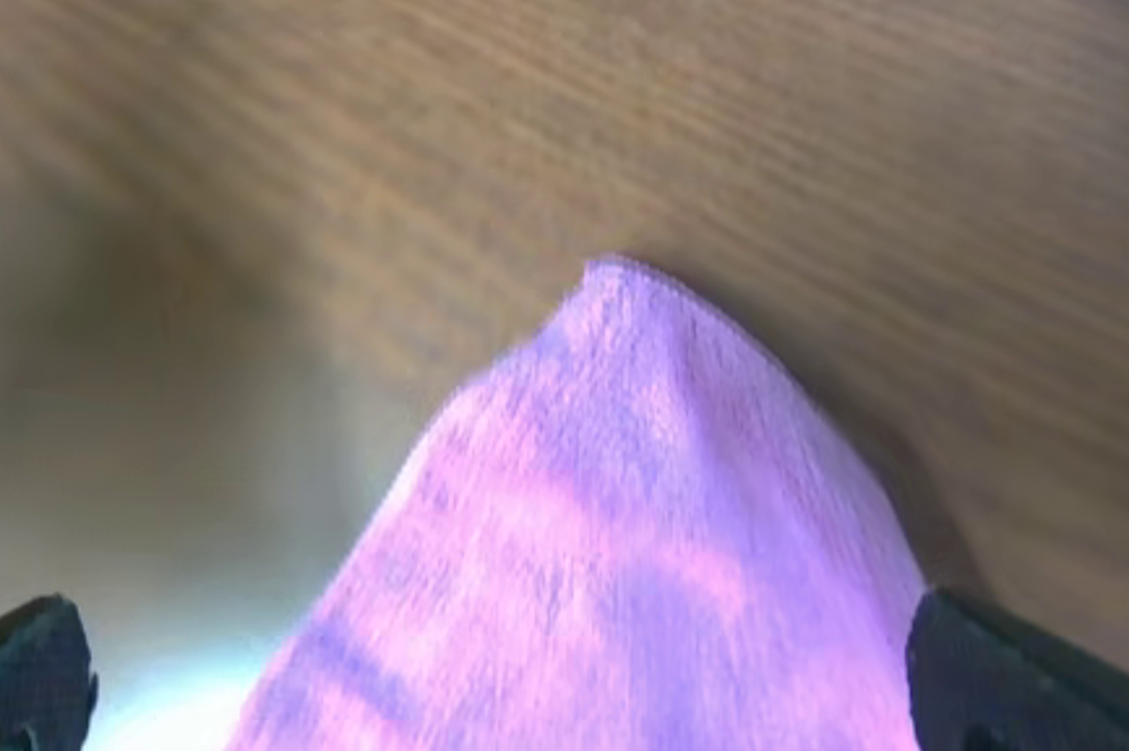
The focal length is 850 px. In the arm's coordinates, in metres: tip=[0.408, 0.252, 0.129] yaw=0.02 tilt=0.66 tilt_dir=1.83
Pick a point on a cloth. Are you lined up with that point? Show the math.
Cloth: pixel (598, 645)
Spot straight below the gripper: (579, 588)
Offset right in the image ≈ 0.005 m
Offset up in the image ≈ -0.015 m
Image right, in the arm's axes = (cos(yaw), sin(yaw)) = (cos(0.02), sin(0.02)) = (1.000, 0.020)
Image up, in the arm's axes = (-sin(yaw), cos(yaw)) = (-0.020, 1.000)
Move = offset right × image right + offset up × image up = 0.005 × (1.000, 0.020) + (-0.015) × (-0.020, 1.000) = (0.005, -0.015) m
New position = tip + move = (0.408, 0.252) + (0.005, -0.015) = (0.413, 0.237) m
Length of the move = √(0.005² + (-0.015)²) = 0.016 m
Lined up (within 0.02 m)? 0.016 < 0.02, so yes
